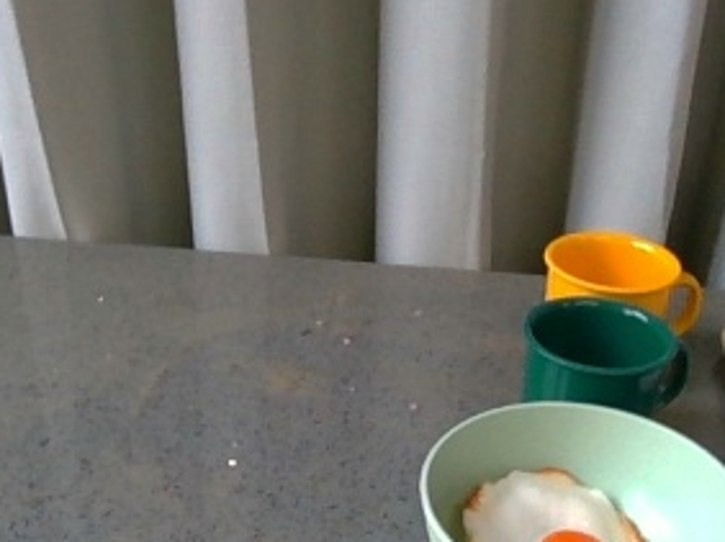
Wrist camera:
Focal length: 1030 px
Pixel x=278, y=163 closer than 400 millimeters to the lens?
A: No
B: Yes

A

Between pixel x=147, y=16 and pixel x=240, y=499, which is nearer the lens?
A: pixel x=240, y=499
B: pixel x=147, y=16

A

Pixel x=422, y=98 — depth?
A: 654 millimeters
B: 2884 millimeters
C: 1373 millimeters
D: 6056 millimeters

A

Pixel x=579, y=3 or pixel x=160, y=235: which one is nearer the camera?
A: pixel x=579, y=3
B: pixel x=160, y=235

A

